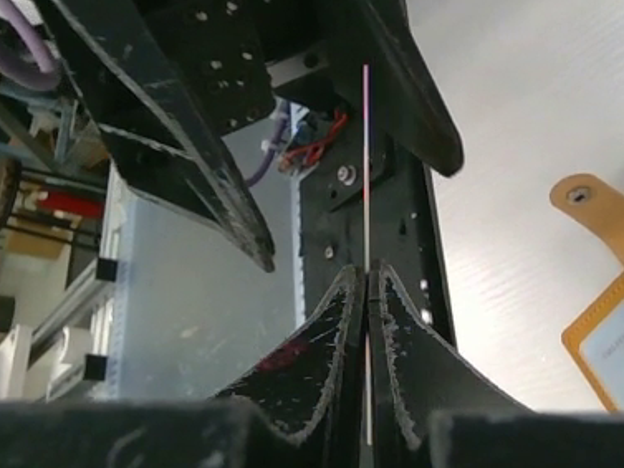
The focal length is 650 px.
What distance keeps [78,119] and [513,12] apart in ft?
11.67

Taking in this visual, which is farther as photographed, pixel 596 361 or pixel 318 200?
pixel 318 200

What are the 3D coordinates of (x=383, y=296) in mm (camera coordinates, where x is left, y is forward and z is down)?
(-13, 120, 11)

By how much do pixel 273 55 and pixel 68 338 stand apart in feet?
2.33

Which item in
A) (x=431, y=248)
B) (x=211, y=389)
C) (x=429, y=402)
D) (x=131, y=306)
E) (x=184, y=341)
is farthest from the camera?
(x=131, y=306)

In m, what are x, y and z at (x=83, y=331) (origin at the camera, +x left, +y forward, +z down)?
(0.284, 0.858, 0.121)

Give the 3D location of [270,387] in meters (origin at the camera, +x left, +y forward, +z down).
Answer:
(0.005, 0.083, 0.019)

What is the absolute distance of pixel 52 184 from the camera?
362.4cm

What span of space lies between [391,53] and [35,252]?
4.19 metres

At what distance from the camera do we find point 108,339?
2.609 feet

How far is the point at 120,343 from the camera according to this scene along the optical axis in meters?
0.76

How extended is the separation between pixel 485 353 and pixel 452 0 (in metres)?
0.22

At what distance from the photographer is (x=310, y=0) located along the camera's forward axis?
8.71 inches

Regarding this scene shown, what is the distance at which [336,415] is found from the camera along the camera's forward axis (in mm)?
72

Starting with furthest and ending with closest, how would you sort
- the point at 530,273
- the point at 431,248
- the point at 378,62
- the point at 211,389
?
the point at 211,389, the point at 431,248, the point at 530,273, the point at 378,62

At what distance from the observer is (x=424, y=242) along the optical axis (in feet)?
1.23

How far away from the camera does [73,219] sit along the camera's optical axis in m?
3.74

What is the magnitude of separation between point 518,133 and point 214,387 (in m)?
0.33

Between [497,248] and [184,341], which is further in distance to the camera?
[184,341]

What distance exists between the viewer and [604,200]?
0.830ft

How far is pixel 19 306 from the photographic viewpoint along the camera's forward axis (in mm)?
4144

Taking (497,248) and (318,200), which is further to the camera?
(318,200)

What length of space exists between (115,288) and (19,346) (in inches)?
10.49
